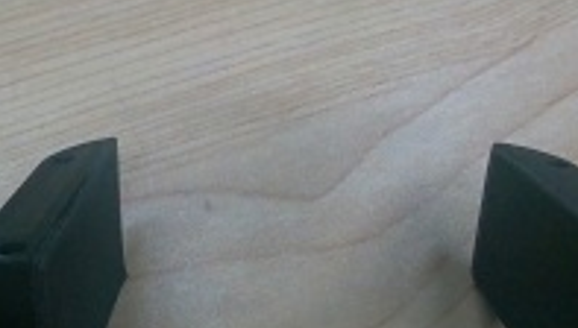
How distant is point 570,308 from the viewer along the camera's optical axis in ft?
0.243

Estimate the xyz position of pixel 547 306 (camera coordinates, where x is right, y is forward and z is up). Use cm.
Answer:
(3.1, 7.8, -1.7)

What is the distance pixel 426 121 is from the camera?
12.3 cm

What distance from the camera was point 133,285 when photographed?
0.103 meters

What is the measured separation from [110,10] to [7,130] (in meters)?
0.034

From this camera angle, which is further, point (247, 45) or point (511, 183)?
point (247, 45)

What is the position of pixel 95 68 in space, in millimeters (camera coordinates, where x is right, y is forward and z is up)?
(-38, 123, 19)

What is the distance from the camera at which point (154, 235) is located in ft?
0.352

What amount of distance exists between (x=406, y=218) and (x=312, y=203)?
1.6cm

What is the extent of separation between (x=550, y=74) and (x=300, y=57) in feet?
0.162

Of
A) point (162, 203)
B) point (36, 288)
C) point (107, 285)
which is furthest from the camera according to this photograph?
point (162, 203)

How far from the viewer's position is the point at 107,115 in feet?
0.388

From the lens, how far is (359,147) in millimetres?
119

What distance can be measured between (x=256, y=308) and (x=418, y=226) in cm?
3.1

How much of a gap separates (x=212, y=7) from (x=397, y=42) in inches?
1.53

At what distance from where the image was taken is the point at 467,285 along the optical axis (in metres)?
0.107

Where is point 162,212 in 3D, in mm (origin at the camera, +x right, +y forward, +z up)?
(-22, 110, -8)

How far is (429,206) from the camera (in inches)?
4.47

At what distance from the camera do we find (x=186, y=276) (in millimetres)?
104

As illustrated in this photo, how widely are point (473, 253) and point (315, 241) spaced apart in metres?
0.026

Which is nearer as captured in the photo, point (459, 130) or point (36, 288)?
point (36, 288)

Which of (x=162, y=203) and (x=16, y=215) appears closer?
(x=16, y=215)

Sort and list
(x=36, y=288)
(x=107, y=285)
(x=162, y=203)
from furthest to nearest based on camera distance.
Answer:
(x=162, y=203) → (x=107, y=285) → (x=36, y=288)
